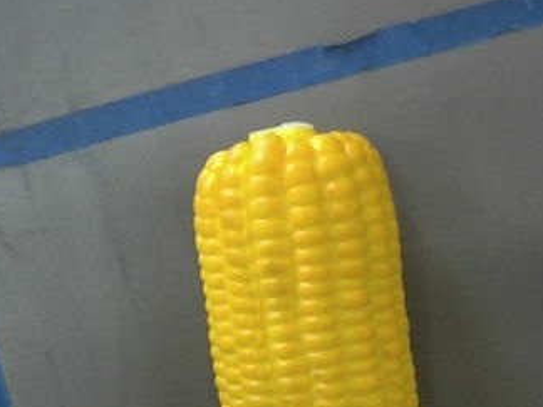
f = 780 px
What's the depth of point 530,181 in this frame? 21.4 centimeters
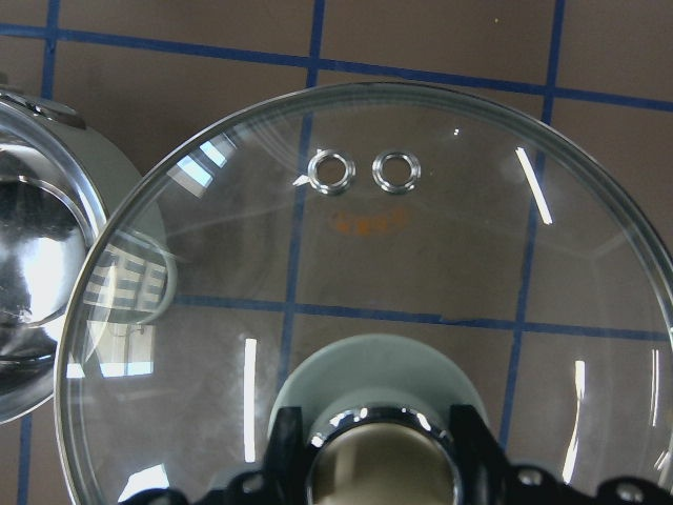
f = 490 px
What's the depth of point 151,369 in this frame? 23.2 centimeters
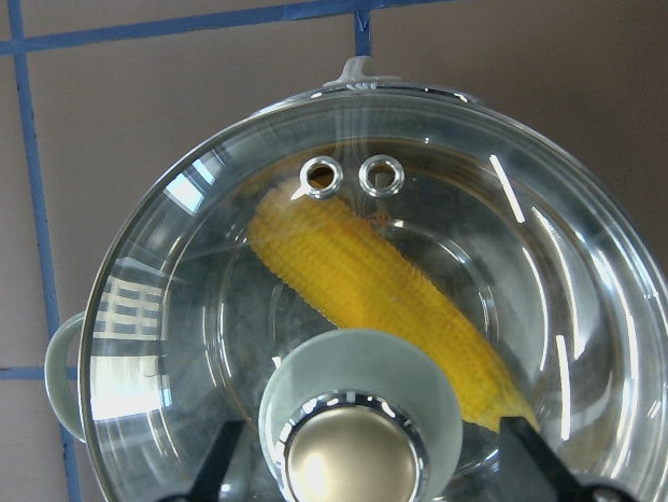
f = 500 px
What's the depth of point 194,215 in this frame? 22.0 centimeters
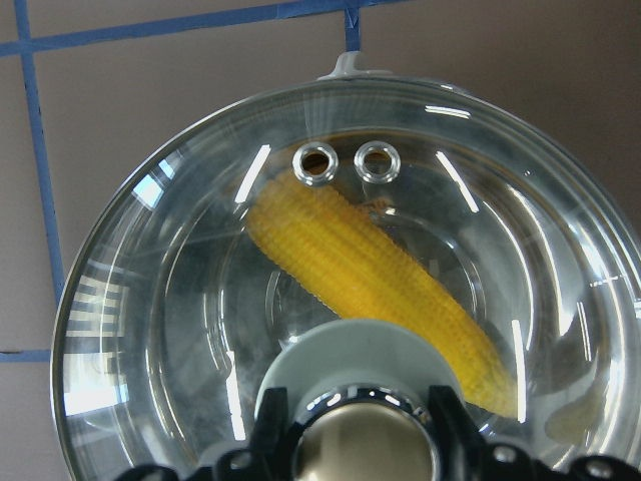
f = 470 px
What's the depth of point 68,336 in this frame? 19.9 centimeters
